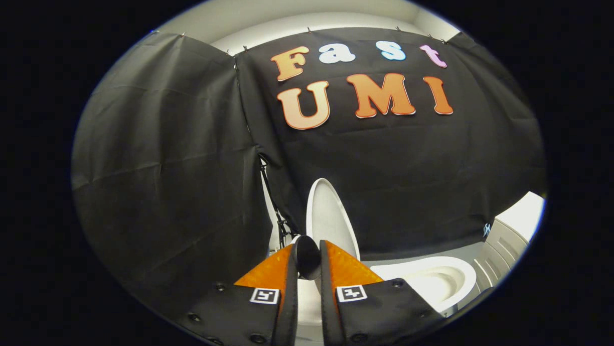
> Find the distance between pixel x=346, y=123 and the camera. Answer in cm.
approx. 94.0 centimeters
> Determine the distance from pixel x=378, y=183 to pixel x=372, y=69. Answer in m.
approx. 0.865 meters
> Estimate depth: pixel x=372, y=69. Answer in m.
approx. 0.798 meters
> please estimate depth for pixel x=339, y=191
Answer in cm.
approx. 107.2 centimeters
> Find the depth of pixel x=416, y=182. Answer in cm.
approx. 88.2 centimeters
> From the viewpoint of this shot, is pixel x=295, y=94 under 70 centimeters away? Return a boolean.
false
